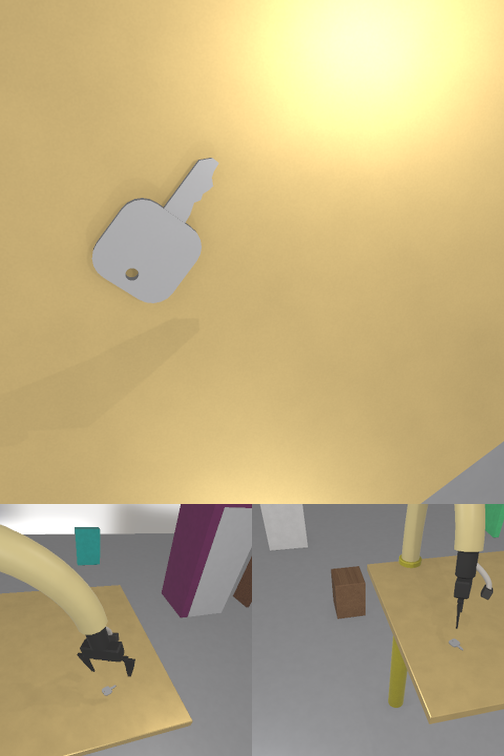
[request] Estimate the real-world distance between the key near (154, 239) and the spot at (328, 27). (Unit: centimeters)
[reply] About 8.4 cm.
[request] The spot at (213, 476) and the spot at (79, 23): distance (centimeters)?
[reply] Best guess: 15.4 cm.
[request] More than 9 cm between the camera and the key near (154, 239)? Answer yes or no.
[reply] Yes
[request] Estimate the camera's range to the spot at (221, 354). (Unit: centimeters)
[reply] Approximately 18.9 cm.
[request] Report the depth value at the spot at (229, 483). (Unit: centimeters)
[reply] That's 20.2 cm.
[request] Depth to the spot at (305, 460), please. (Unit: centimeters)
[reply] Around 20.7 cm.
